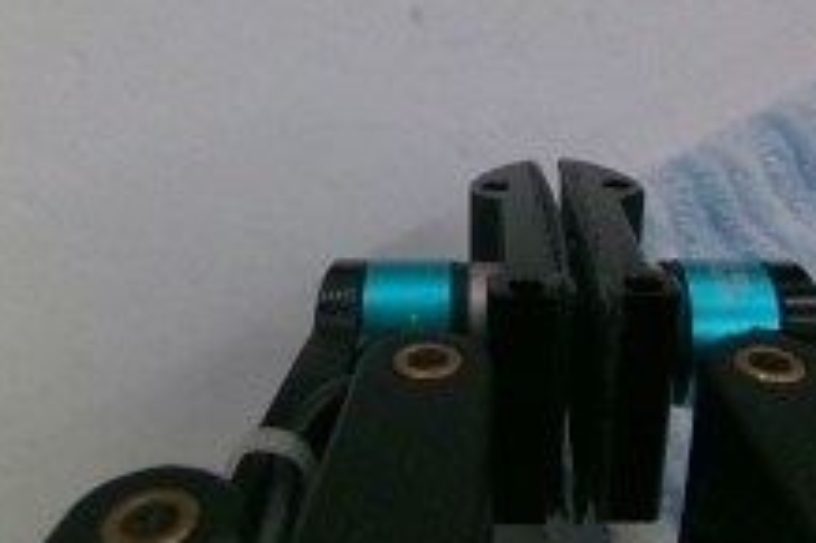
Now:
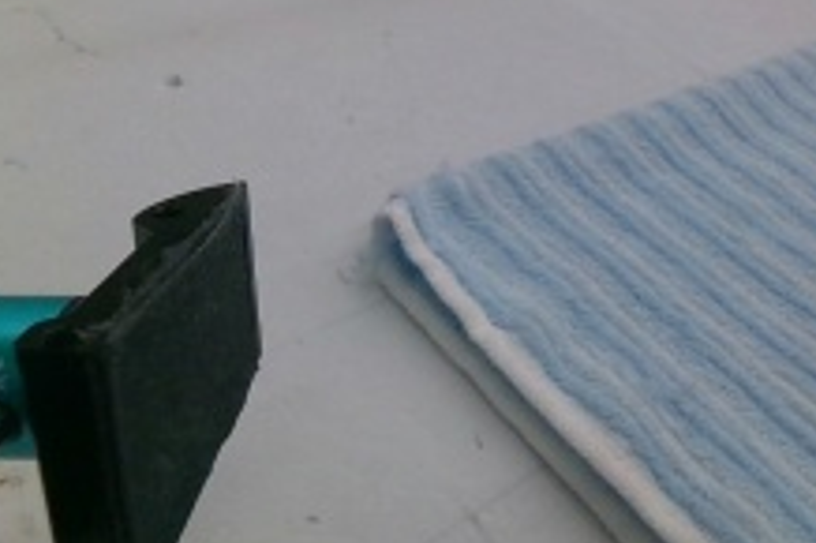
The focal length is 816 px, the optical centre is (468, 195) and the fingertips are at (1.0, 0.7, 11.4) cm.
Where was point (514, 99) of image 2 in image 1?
out of view
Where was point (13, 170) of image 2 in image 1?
out of view
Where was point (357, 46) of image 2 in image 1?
out of view
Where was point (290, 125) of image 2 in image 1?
[306, 27]
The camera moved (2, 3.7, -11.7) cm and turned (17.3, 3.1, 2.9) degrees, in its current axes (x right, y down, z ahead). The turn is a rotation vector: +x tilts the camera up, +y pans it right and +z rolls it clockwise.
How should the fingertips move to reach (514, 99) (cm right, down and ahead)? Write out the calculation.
In image 1: out of view, so can't triangulate
Depth by eye ≈ 29.2 cm
Right of the camera = (x − centre x) × depth ÷ focal length = (514 − 468) × 29.2 ÷ 816 = 1.6 cm
Down from the camera = (y − centre y) × depth ÷ focal length = (99 − 195) × 29.2 ÷ 816 = -3.4 cm
From the fingertips = (right, down, depth) − fingertips = (1.6, -3.4, 29.2) − (1.0, 0.7, 11.4) = (0.6, -4.1, 17.8) cm
Is that point where the fingertips would close? no
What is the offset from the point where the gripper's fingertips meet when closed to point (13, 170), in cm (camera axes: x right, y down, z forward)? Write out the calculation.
In image 1: out of view, so can't triangulate
Depth by eye ≈ 21.8 cm
Right of the camera = (x − centre x) × depth ÷ focal length = (13 − 468) × 21.8 ÷ 816 = -12.2 cm
Down from the camera = (y − centre y) × depth ÷ focal length = (170 − 195) × 21.8 ÷ 816 = -0.7 cm
From the fingertips = (right, down, depth) − fingertips = (-12.2, -0.7, 21.8) − (1.0, 0.7, 11.4) = (-13.2, -1.4, 10.4) cm
Is that point where the fingertips would close? no
